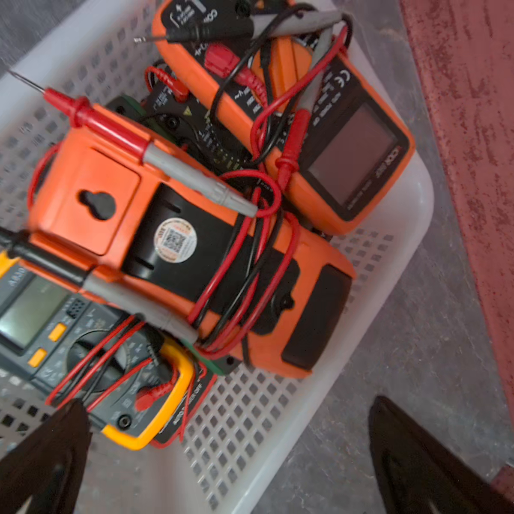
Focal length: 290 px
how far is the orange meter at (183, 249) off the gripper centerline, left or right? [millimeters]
21 millimetres to the left.
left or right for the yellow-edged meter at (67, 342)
Left.
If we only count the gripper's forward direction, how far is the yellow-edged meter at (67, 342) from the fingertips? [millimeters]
About 71 millimetres.
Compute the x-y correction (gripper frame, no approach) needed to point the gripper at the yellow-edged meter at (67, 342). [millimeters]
97 millimetres to the left, 37 millimetres down.
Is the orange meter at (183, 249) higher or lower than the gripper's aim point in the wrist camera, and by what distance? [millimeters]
27 millimetres up.
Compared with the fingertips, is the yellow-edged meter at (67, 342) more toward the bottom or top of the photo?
Top.
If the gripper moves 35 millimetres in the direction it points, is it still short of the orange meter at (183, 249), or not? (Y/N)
Y.
